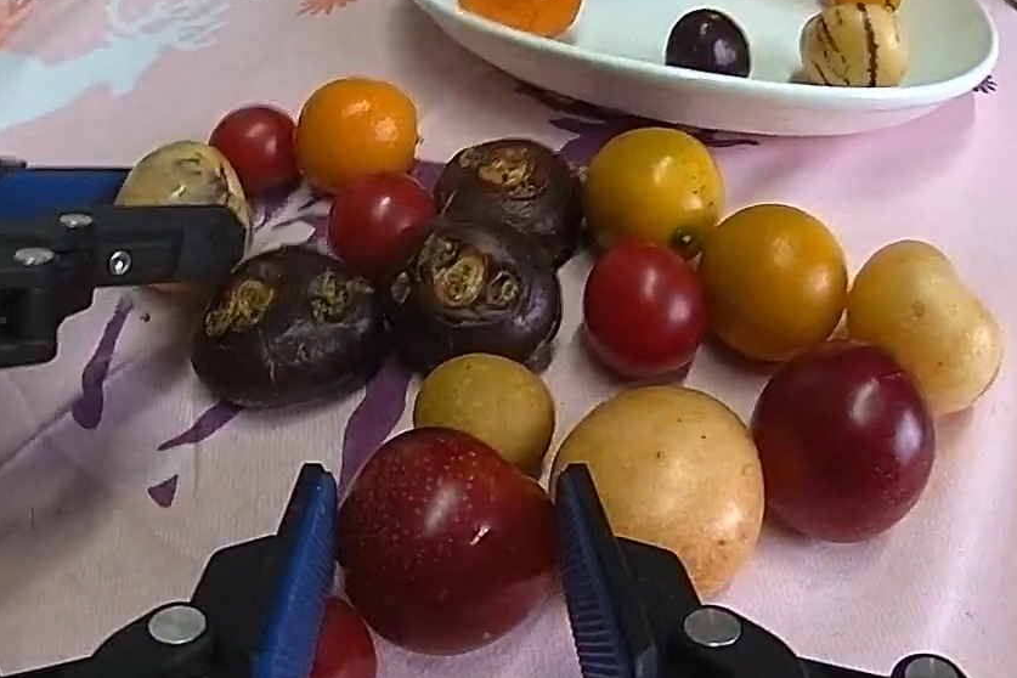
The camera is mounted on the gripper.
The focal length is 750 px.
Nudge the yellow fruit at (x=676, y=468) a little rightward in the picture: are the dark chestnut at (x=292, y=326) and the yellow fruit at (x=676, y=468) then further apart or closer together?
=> further apart
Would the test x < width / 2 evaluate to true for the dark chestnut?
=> yes
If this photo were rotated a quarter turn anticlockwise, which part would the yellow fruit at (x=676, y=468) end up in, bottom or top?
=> top
